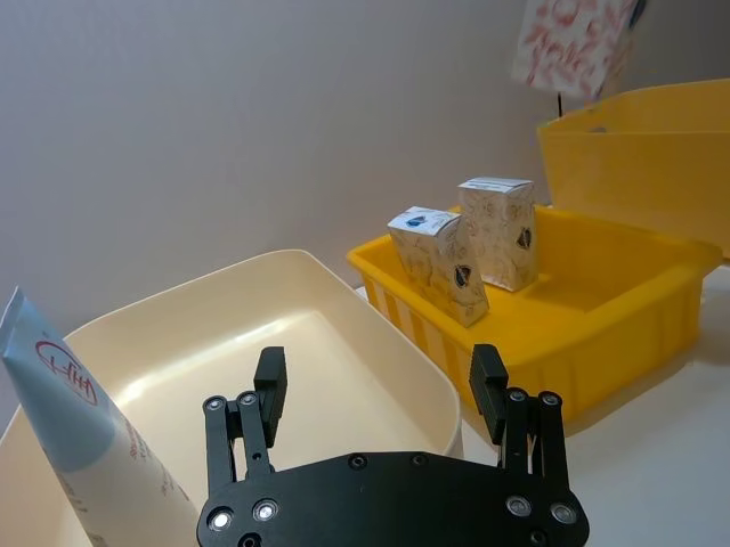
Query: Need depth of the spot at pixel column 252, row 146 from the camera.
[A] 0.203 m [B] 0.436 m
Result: [B]
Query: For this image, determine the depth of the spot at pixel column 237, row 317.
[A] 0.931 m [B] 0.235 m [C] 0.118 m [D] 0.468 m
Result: [D]
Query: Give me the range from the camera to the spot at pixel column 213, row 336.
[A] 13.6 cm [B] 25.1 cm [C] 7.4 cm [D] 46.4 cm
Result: [D]
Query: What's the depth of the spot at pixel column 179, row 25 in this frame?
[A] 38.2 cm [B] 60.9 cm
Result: [A]
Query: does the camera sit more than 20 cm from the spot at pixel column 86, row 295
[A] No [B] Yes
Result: [B]
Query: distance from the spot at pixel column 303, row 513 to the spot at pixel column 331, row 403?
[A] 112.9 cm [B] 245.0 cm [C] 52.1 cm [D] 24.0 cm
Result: [D]
